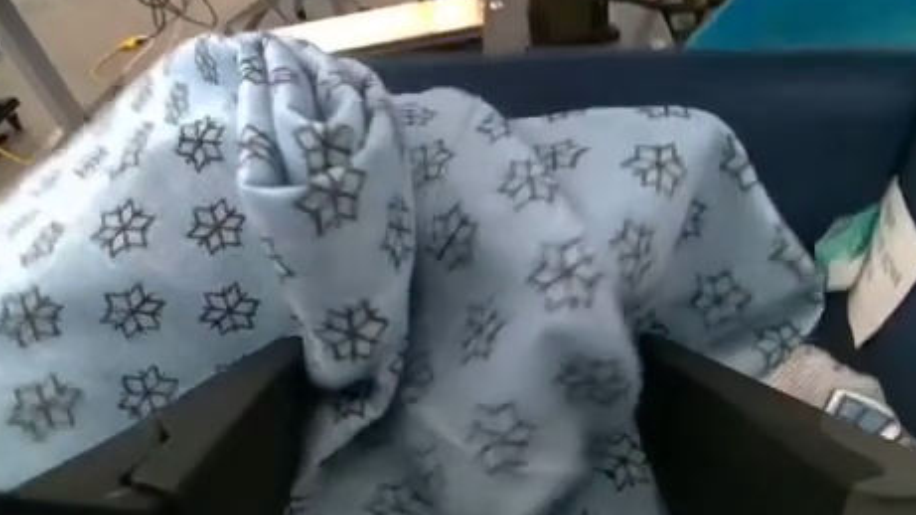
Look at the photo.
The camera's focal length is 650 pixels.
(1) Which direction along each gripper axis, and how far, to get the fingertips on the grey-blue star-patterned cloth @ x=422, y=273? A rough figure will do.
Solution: left: 1 cm / up: 2 cm / back: 0 cm
